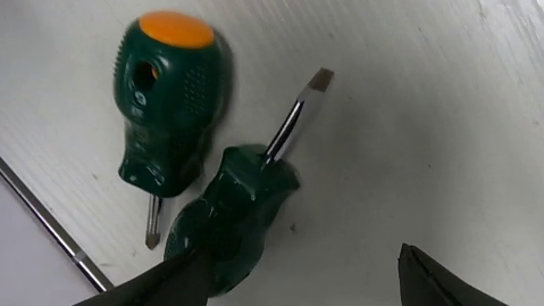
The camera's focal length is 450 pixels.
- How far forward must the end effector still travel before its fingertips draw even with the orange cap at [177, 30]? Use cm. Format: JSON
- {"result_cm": 4.1}
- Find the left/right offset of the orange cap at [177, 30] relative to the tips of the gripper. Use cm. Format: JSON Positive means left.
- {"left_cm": 3.7}
